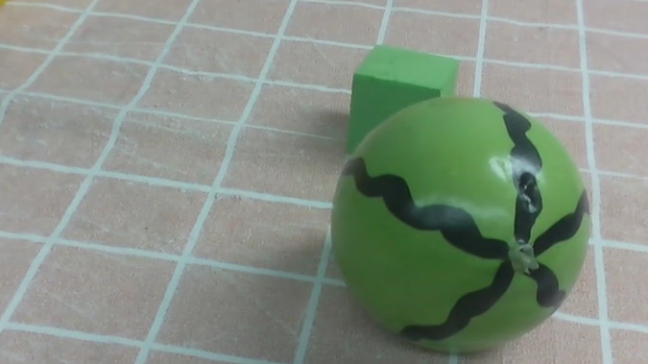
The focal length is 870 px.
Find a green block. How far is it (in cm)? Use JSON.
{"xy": [403, 76], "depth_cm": 32.9}
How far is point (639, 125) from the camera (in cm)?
37.3
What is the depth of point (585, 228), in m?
0.249
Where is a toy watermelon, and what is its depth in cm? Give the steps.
Pixel: (459, 199)
Edges: (346, 166), (575, 281)
Size in pixels = √((575 − 346)² + (281 − 166)²) = 256 px
Physical size ≈ 7.3 cm
Depth = focal length × physical size ÷ size in pixels = 870 × 7.3 ÷ 256 = 24.8 cm
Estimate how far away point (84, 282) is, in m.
0.298
